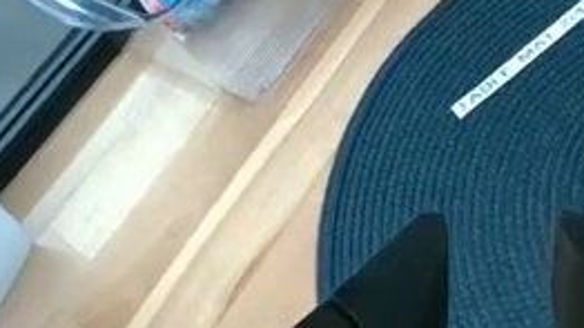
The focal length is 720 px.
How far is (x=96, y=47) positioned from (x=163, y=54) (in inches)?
1.98

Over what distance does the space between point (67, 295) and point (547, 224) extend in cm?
25.6

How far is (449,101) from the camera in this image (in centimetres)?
37.1

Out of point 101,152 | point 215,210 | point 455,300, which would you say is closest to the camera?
point 455,300

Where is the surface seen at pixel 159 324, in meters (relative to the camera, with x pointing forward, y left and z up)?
(0.381, 0.064, -0.079)

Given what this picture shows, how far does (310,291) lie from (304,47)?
15.3cm

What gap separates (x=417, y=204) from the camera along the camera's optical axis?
13.82 inches

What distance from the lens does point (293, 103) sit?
416 millimetres

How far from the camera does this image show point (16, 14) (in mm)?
2277

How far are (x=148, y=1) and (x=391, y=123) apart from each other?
0.194 m

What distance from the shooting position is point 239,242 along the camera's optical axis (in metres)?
0.386

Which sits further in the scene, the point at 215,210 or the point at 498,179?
the point at 215,210

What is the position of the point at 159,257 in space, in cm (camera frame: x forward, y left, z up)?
(40.3, 6.8, -4.9)

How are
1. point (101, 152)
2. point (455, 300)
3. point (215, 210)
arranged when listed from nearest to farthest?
point (455, 300)
point (215, 210)
point (101, 152)

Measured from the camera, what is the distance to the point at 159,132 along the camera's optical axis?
0.449m

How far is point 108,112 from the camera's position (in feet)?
1.563

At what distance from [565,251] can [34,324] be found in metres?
0.370

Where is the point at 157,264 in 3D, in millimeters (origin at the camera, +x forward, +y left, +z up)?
(401, 69, -52)

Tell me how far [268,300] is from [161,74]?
0.591ft

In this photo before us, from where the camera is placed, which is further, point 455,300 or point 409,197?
point 409,197

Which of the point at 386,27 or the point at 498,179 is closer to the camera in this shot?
the point at 498,179

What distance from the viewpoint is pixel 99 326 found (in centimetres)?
39.7

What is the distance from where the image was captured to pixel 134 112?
0.466 m
